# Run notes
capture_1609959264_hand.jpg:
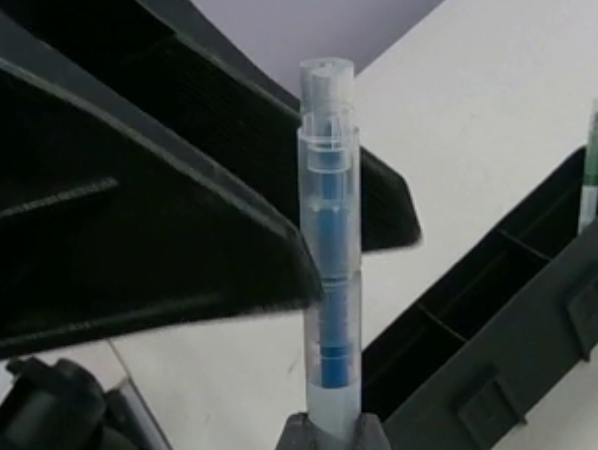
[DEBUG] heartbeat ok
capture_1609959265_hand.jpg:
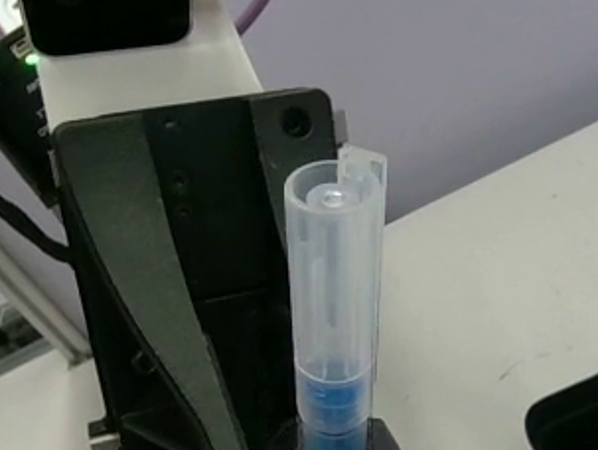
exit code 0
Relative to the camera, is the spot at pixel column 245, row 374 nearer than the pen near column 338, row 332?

No

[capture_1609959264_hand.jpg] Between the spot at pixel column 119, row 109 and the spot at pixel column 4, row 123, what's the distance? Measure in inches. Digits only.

1.0

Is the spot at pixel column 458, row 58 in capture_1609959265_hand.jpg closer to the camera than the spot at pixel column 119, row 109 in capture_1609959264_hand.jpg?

No

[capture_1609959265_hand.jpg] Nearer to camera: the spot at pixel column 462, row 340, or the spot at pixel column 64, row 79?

spot at pixel column 64, row 79

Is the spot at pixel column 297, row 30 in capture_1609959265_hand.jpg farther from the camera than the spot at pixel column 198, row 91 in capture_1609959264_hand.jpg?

Yes

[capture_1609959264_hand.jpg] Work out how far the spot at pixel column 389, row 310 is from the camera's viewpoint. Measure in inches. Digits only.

23.8

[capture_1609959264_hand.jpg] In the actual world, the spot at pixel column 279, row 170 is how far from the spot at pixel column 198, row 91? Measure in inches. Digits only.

0.9

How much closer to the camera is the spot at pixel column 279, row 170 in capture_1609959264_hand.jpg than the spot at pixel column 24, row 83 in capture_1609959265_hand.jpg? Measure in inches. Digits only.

4.5

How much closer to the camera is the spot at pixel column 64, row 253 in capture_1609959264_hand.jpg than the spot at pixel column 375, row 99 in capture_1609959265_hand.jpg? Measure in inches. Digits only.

25.5

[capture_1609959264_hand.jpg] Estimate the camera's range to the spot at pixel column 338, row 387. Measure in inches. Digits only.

5.1

